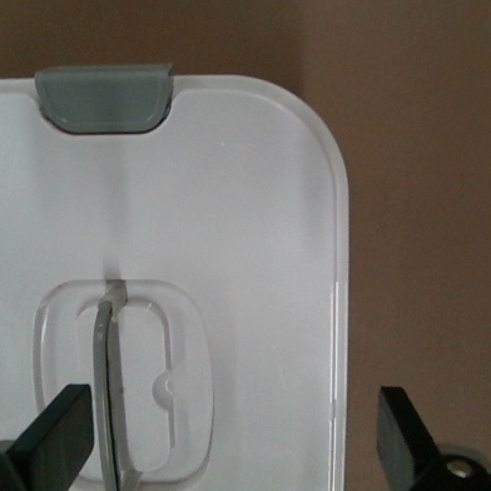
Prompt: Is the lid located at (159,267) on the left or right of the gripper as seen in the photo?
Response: left

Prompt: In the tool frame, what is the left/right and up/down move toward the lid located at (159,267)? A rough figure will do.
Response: left by 4 centimetres, up by 4 centimetres

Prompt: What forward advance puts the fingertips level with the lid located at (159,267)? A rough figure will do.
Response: approx. 9 centimetres

